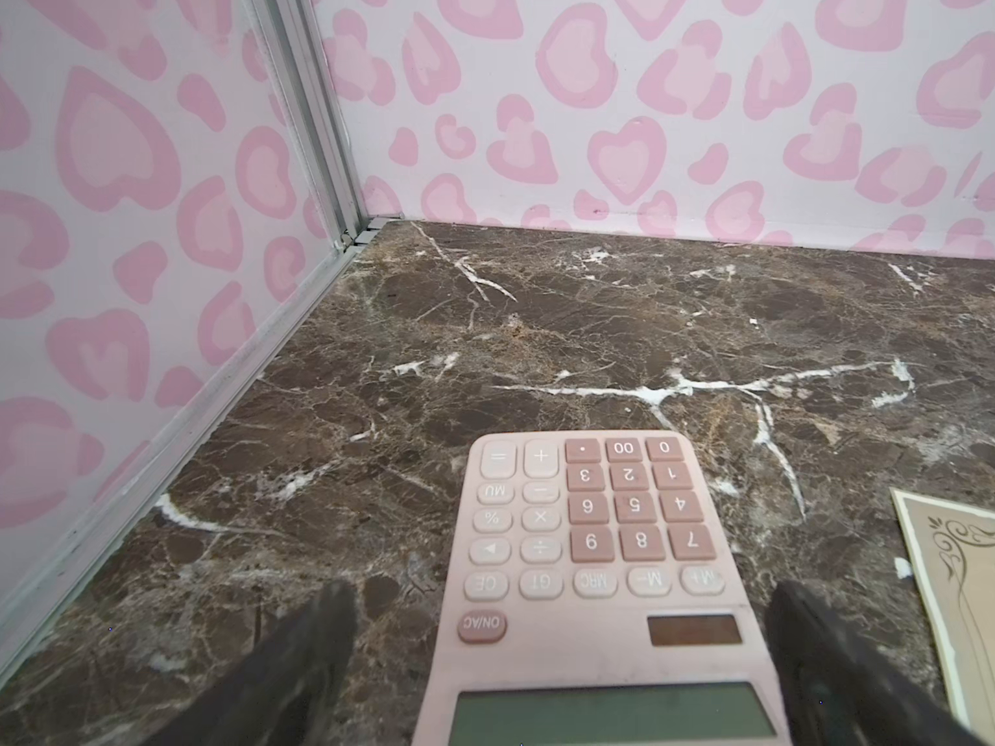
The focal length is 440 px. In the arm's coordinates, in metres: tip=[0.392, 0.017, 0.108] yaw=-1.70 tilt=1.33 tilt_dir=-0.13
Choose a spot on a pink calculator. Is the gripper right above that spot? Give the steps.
Pink calculator: at (599, 636)
Going straight down, the gripper lands at: (552, 700)
Offset right in the picture ≈ 0.017 m
Offset up in the picture ≈ 0.019 m
Picture right, in the arm's axes = (cos(yaw), sin(yaw)) = (cos(-1.70), sin(-1.70)) = (-0.129, -0.992)
Picture up, in the arm's axes = (-sin(yaw), cos(yaw)) = (0.992, -0.129)
Move = offset right × picture right + offset up × picture up = 0.017 × (-0.129, -0.992) + 0.019 × (0.992, -0.129) = (0.017, -0.019) m
New position = tip + move = (0.392, 0.017) + (0.017, -0.019) = (0.409, -0.002) m
Length of the move = √(0.017² + (-0.019)²) = 0.025 m
Lined up (within 0.02 m)? 0.025 ≥ 0.02, so no
